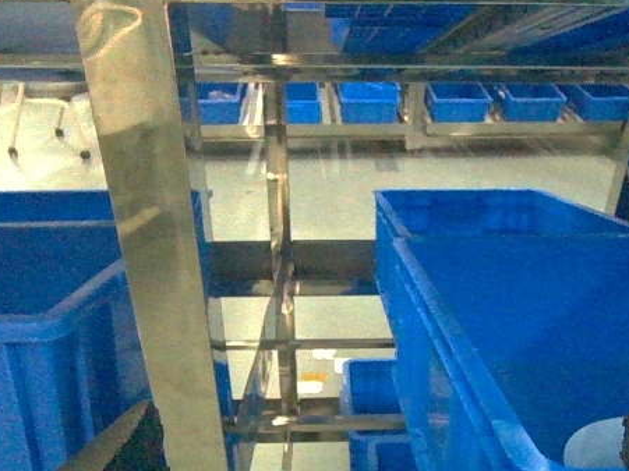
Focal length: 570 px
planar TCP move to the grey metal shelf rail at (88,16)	Left 11.0 cm / up 5.3 cm
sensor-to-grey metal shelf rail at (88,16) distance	21.8 cm
